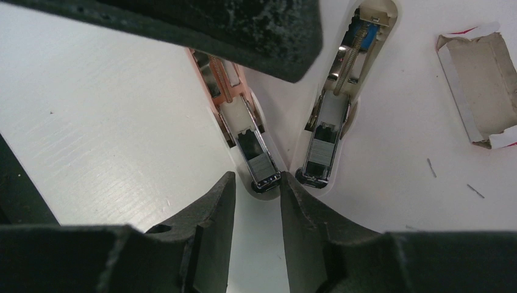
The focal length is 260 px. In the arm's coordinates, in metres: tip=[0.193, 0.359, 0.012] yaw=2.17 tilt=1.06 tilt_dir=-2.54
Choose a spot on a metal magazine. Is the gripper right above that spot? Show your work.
Metal magazine: pixel (259, 160)
Spot straight below the gripper: (257, 176)
Offset right in the picture ≈ 0.001 m
Offset up in the picture ≈ 0.009 m
Picture right, in the arm's axes = (cos(yaw), sin(yaw)) = (cos(2.17), sin(2.17)) = (-0.564, 0.826)
Picture up, in the arm's axes = (-sin(yaw), cos(yaw)) = (-0.826, -0.564)
Move = offset right · picture right + offset up · picture up = 0.001 · (-0.564, 0.826) + 0.009 · (-0.826, -0.564) = (-0.008, -0.004) m
Goal = tip + move = (0.193, 0.359) + (-0.008, -0.004) = (0.185, 0.355) m
Distance to move = √((-0.008)² + (-0.004)²) = 0.009 m
Lined up (within 0.02 m)? 0.009 < 0.02, so yes
